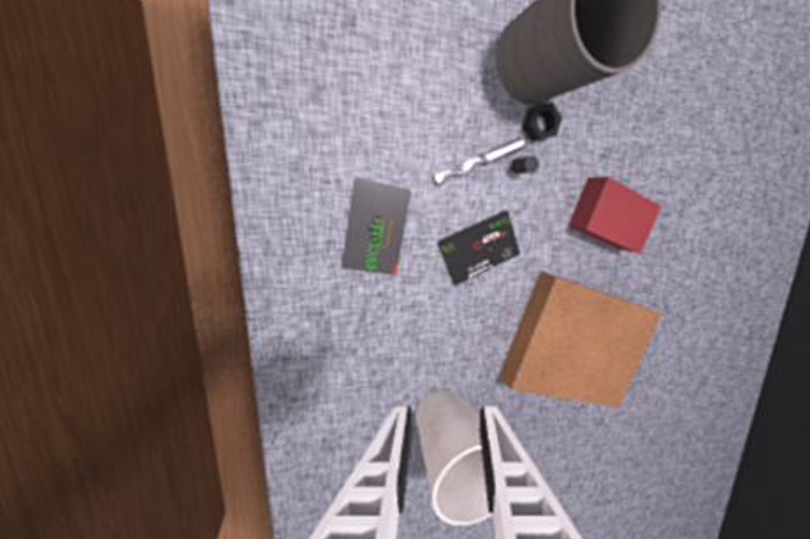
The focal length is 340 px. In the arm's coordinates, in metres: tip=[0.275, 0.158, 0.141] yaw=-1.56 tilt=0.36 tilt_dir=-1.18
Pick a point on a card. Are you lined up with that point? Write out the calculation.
Card: pixel (375, 227)
Going straight down, the gripper lands at: (368, 271)
Offset right in the picture ≈ 0.008 m
Offset up in the picture ≈ 0.042 m
Picture right, in the arm's axes = (cos(yaw), sin(yaw)) = (cos(-1.56), sin(-1.56)) = (0.011, -1.000)
Picture up, in the arm's axes = (-sin(yaw), cos(yaw)) = (1.000, 0.011)
Move = offset right * picture right + offset up * picture up = 0.008 * (0.011, -1.000) + 0.042 * (1.000, 0.011) = (0.042, -0.008) m
New position = tip + move = (0.275, 0.158) + (0.042, -0.008) = (0.317, 0.150) m
Distance to move = sqrt(0.042^2 + (-0.008)^2) = 0.043 m
Lined up (within 0.02 m)? 0.043 >= 0.02, so no
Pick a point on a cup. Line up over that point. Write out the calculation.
Cup: pixel (441, 446)
Going straight down, the gripper lands at: (368, 271)
Offset right in the picture ≈ 0.046 m
Offset up in the picture ≈ -0.150 m
Picture right, in the arm's axes = (cos(yaw), sin(yaw)) = (cos(-1.56), sin(-1.56)) = (0.011, -1.000)
Picture up, in the arm's axes = (-sin(yaw), cos(yaw)) = (1.000, 0.011)
Move = offset right * picture right + offset up * picture up = 0.046 * (0.011, -1.000) + (-0.150) * (1.000, 0.011) = (-0.149, -0.048) m
New position = tip + move = (0.275, 0.158) + (-0.149, -0.048) = (0.126, 0.110) m
Distance to move = sqrt((-0.149)^2 + (-0.048)^2) = 0.157 m
Lined up before moving (within 0.02 m)? 0.157 >= 0.02, so no
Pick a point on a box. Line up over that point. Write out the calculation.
Box: pixel (577, 343)
Going straight down, the gripper lands at: (368, 271)
Offset right in the picture ≈ 0.233 m
Offset up in the picture ≈ -0.102 m
Picture right, in the arm's axes = (cos(yaw), sin(yaw)) = (cos(-1.56), sin(-1.56)) = (0.011, -1.000)
Picture up, in the arm's axes = (-sin(yaw), cos(yaw)) = (1.000, 0.011)
Move = offset right * picture right + offset up * picture up = 0.233 * (0.011, -1.000) + (-0.102) * (1.000, 0.011) = (-0.099, -0.234) m
New position = tip + move = (0.275, 0.158) + (-0.099, -0.234) = (0.176, -0.076) m
Distance to move = sqrt((-0.099)^2 + (-0.234)^2) = 0.254 m
Lined up before moving (within 0.02 m)? 0.254 >= 0.02, so no
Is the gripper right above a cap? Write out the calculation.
Cap: pixel (524, 165)
Going straight down, the gripper lands at: (368, 271)
Offset right in the picture ≈ 0.151 m
Offset up in the picture ≈ 0.098 m
Picture right, in the arm's axes = (cos(yaw), sin(yaw)) = (cos(-1.56), sin(-1.56)) = (0.011, -1.000)
Picture up, in the arm's axes = (-sin(yaw), cos(yaw)) = (1.000, 0.011)
Move = offset right * picture right + offset up * picture up = 0.151 * (0.011, -1.000) + 0.098 * (1.000, 0.011) = (0.100, -0.150) m
New position = tip + move = (0.275, 0.158) + (0.100, -0.150) = (0.375, 0.008) m
Distance to move = sqrt(0.100^2 + (-0.150)^2) = 0.180 m
Lined up (within 0.02 m)? 0.180 >= 0.02, so no
